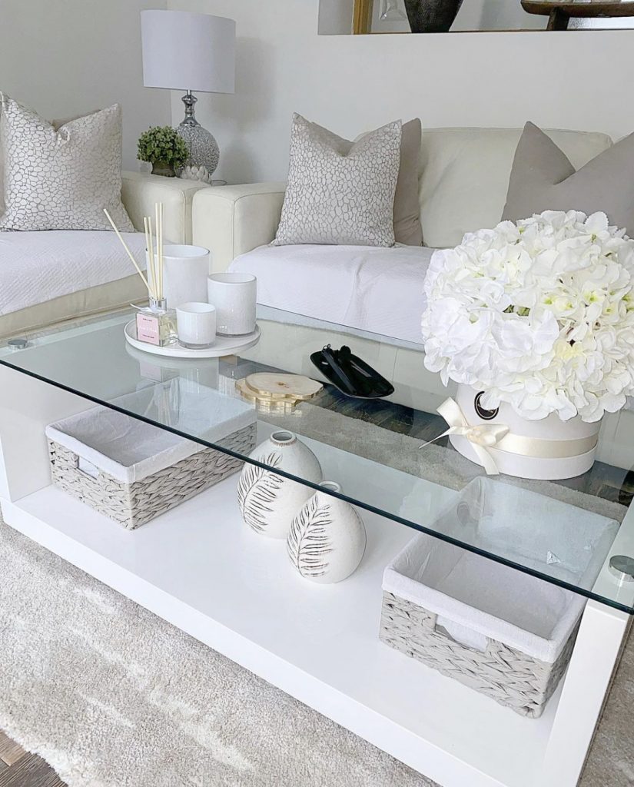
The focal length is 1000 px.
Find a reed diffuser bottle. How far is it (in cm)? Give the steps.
Location: (157, 304)
Opposite edges: (154, 205), (159, 346)
Span in pixels = sqrt((159 - 154)^2 + (346 - 205)^2) = 141 px
Physical span: about 26.2 cm
Depth = focal length * physical span / span in pixels = 1000 * 26.2 / 141 = 185.8 cm
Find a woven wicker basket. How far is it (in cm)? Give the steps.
Location: (147, 450)
Opposite edges: (53, 476), (254, 422)
Span in pixels = sqrt((254 - 53)^2 + (476 - 422)^2) = 208 px
Physical span: about 38.7 cm
Depth = focal length * physical span / span in pixels = 1000 * 38.7 / 208 = 186.1 cm
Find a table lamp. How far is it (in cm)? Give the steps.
Location: (190, 68)
Opposite edges: (178, 11), (210, 175)
Span in pixels = sqrt((210 - 178)^2 + (175 - 11)^2) = 167 px
Physical span: about 54.6 cm
Depth = focal length * physical span / span in pixels = 1000 * 54.6 / 167 = 326.9 cm
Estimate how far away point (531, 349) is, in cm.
142.3
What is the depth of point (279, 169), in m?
3.855
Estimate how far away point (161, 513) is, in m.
1.891
